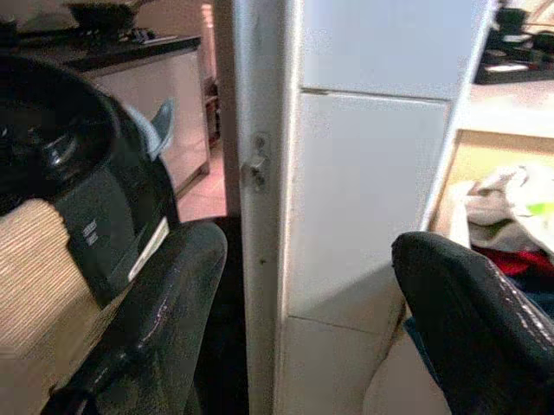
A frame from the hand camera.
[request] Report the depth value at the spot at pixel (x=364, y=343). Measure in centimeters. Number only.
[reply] 42.1
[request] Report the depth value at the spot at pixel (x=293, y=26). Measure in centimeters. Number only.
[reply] 25.9
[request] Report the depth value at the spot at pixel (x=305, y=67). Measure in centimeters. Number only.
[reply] 27.6
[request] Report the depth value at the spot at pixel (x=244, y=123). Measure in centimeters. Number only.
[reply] 32.6
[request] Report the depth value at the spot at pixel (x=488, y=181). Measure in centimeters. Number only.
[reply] 33.0
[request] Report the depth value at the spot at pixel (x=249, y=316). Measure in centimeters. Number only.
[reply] 44.5
